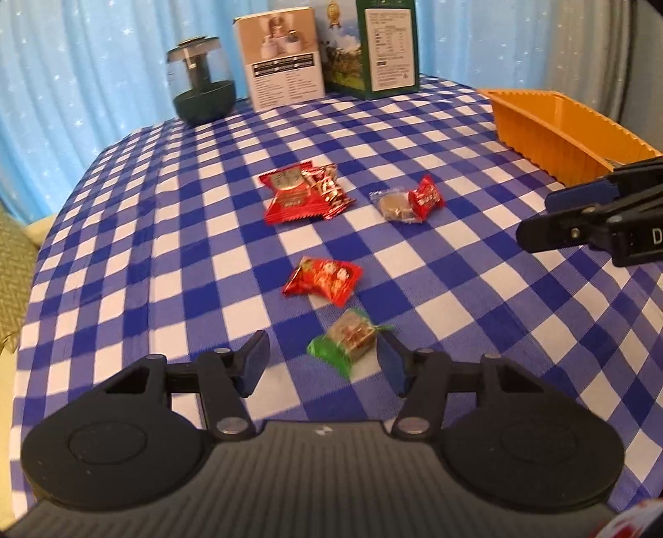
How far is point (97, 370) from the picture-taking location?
164 millimetres

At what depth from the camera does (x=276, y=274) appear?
0.21 meters

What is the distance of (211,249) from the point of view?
240mm

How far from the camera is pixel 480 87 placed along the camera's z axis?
30.19 inches

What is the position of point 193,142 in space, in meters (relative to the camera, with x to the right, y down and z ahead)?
(-0.200, -0.185, 0.426)

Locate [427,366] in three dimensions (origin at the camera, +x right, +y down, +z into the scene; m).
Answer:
(0.032, 0.032, 0.086)

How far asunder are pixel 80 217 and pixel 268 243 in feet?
0.96

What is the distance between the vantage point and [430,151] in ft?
1.06

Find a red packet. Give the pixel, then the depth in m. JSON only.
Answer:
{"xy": [323, 282], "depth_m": 0.183}

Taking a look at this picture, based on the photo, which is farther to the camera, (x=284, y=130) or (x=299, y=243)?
(x=284, y=130)

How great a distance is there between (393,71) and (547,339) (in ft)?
1.58

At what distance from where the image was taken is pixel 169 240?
10.01 inches

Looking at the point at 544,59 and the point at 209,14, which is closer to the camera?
the point at 209,14

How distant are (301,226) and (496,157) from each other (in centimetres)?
24.7

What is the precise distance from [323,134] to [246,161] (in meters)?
0.10

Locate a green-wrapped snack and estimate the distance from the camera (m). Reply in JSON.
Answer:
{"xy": [348, 342], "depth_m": 0.156}

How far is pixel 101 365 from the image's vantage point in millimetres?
166

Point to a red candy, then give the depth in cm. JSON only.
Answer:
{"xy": [429, 197], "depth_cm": 23.2}

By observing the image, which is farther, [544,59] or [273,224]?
[544,59]

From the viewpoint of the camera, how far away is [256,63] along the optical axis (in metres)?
0.44
